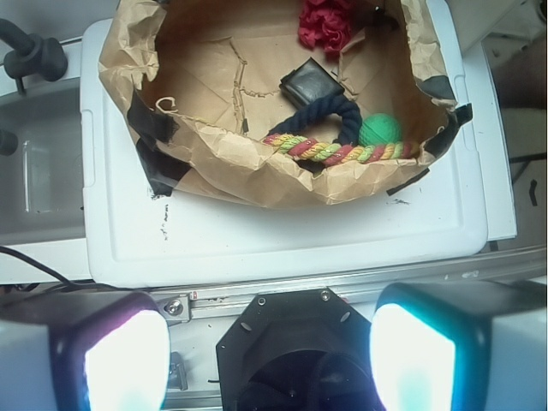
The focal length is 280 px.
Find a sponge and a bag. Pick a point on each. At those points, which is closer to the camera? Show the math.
Sponge: at (378, 130), depth ~ 25.2 cm
Bag: at (248, 163), depth ~ 17.3 cm
Depths: 17.3 < 25.2
Closer to the camera: bag
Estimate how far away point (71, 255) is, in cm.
29.9
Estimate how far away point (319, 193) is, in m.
0.173
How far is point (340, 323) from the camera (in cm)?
25.6
